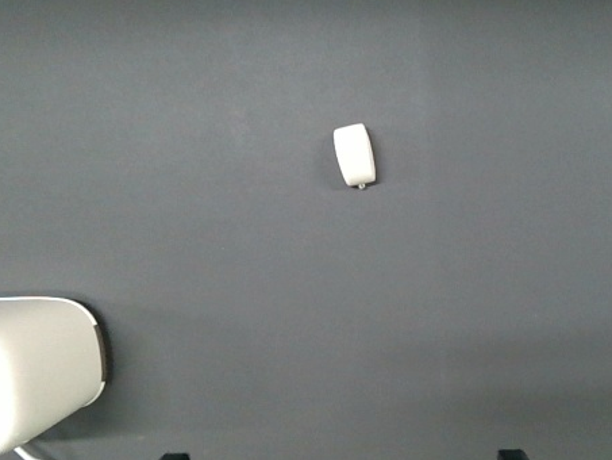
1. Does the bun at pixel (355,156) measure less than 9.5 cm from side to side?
Yes
